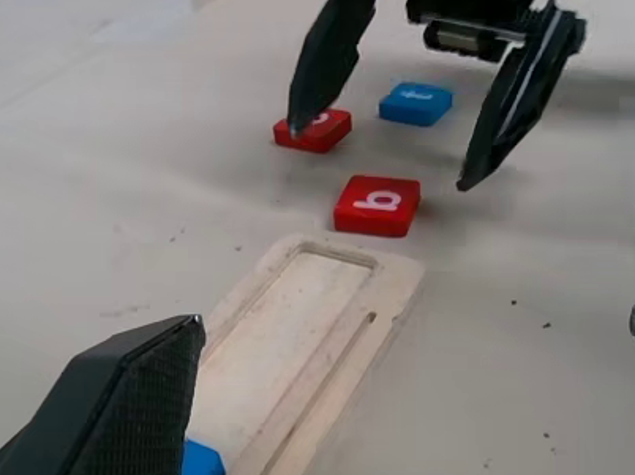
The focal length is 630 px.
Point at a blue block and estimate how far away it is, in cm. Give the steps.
Location: (416, 103)
Edges: (382, 99), (449, 109)
Size in pixels = √((449 - 382)² + (109 - 99)²) = 68 px
Real size ≈ 3.5 cm
Depth = focal length · real size / size in pixels = 630 · 3.5 / 68 = 32.4 cm
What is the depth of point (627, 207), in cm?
25.5
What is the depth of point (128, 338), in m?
0.086
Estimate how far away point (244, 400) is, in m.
0.184
